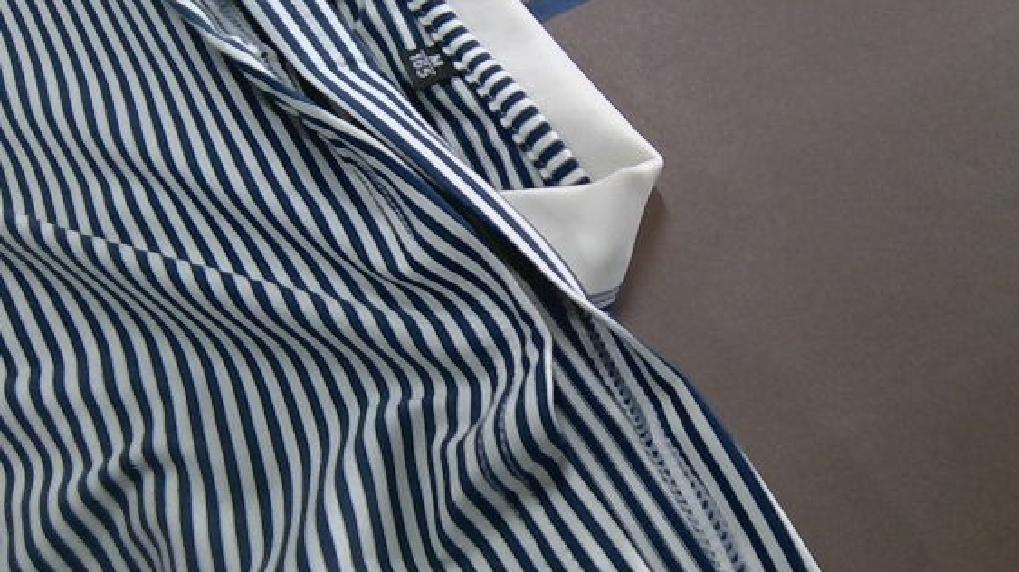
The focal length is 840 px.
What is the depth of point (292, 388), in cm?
22.5
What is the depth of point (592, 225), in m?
0.226
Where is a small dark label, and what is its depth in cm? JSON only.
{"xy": [428, 67], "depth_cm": 25.2}
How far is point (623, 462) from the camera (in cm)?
20.5
